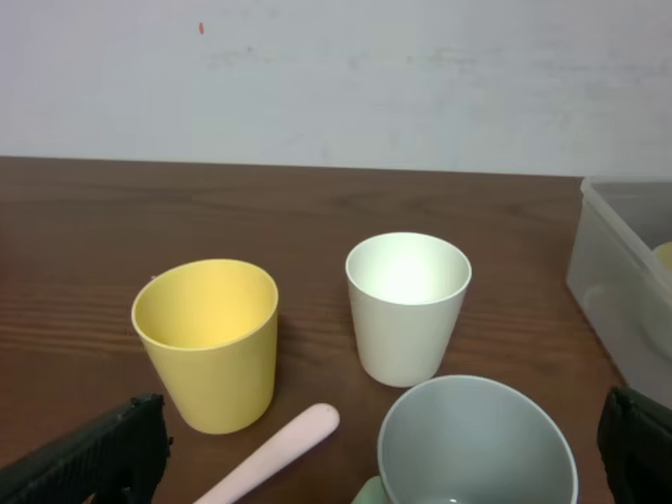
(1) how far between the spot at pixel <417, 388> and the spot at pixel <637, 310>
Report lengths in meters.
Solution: 0.174m.
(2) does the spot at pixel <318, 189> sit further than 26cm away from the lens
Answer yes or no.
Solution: Yes.
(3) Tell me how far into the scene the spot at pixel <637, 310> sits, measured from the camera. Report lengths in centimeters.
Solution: 27.3cm.
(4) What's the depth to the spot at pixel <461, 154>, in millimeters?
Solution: 576mm.
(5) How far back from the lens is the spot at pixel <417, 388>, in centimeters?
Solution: 19.9cm.
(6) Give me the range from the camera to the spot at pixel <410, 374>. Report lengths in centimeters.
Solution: 29.2cm.
